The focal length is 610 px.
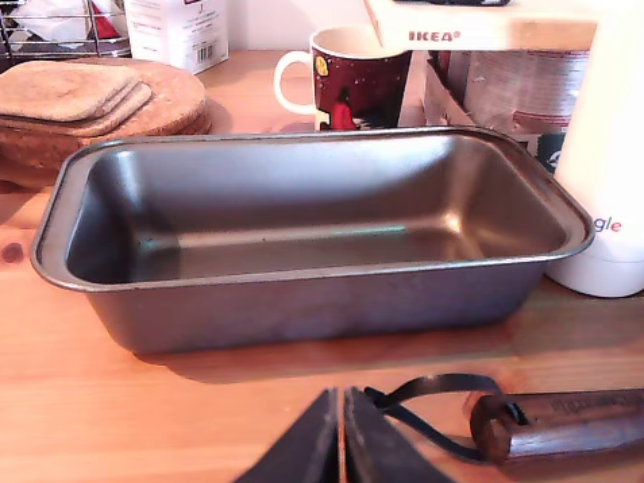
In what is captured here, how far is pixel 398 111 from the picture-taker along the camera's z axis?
52.0 centimetres

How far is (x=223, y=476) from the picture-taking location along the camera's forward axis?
26.4 centimetres

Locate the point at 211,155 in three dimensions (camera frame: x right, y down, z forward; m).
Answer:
(-0.074, -0.057, 0.415)

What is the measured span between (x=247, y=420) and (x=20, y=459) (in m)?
0.102

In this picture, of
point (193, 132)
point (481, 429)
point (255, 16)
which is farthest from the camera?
point (255, 16)

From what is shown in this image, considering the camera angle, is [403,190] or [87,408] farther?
[403,190]

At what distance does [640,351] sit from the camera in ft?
1.087

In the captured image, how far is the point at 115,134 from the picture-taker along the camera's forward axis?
20.70 inches

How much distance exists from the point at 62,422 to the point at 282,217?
0.669 feet

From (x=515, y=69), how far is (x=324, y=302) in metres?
0.227

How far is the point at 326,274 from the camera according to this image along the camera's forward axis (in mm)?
290

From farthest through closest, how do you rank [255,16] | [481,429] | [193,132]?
[255,16] → [193,132] → [481,429]

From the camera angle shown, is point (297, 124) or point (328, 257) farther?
point (297, 124)

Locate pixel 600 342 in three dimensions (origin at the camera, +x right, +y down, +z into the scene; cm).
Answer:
(15.5, 5.6, 33.8)

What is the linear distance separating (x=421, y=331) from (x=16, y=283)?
0.825 ft

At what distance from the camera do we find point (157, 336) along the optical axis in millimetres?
318

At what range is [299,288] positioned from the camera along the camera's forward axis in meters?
0.300

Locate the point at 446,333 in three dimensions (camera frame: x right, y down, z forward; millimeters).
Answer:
(69, 52, 337)

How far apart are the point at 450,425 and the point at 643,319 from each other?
0.488ft

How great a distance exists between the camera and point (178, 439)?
0.919 feet

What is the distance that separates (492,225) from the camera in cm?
40.9

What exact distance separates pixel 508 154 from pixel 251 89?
36.1 centimetres

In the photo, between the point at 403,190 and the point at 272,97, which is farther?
the point at 272,97
